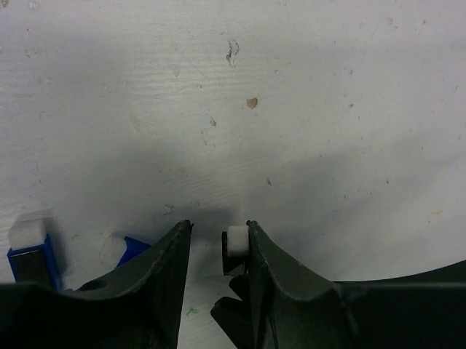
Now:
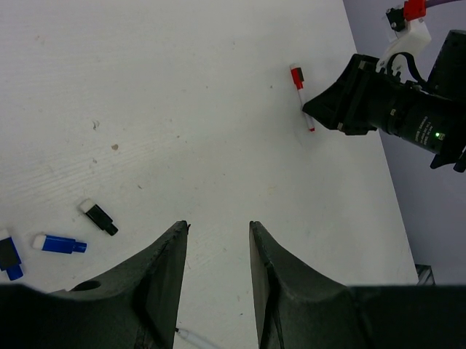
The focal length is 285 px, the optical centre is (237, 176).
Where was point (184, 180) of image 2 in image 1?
[334, 182]
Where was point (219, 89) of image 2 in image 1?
[440, 30]
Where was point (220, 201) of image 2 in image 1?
[368, 222]
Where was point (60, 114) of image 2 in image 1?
[175, 12]
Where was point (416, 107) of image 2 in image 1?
moved
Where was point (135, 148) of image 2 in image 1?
[283, 112]
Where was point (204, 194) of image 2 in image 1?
[352, 208]
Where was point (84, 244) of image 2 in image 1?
hidden
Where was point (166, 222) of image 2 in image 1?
[288, 242]
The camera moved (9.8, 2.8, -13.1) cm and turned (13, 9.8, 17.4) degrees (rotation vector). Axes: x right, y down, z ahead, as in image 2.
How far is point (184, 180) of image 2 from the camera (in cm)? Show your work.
In image 1: (334, 182)
Lens distortion: small
With the camera's turn undone = (334, 182) rotated by (-13, -9.8, -17.4) degrees = (291, 224)
Shift in x = 291 - 184 = 107 px
Pixels from centre = 291 - 237 = 54 px
Depth = (focal length × move right - pixels from centre × move ahead) / shift = (285 × 9.8 - 54 × (-13.1)) / 107 = (2793 - (-707.4)) / 107 = 3500.4 / 107 = 32.7 cm
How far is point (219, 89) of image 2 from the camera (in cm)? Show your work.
In image 1: (440, 30)
Lens distortion: small
With the camera's turn undone = (440, 30) rotated by (-13, -9.8, -17.4) degrees = (326, 75)
Shift in x = 326 - 219 = 107 px
Pixels from centre = 326 - 237 = 89 px
Depth = (focal length × move right - pixels from centre × move ahead) / shift = (285 × 9.8 - 89 × (-13.1)) / 107 = (2793 - (-1165.9)) / 107 = 3958.9 / 107 = 37.0 cm
